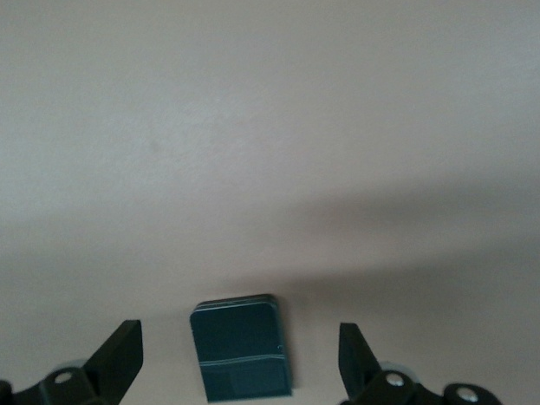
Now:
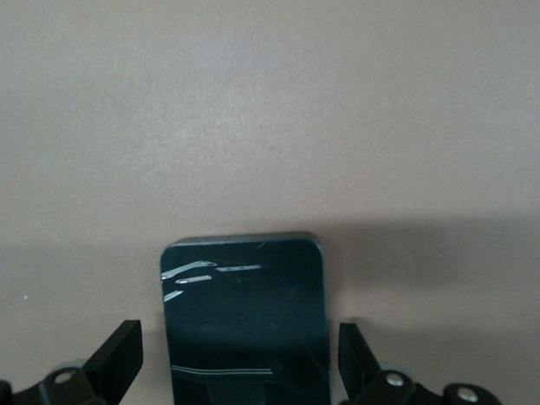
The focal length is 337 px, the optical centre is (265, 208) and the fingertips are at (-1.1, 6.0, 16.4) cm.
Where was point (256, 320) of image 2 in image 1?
[245, 344]
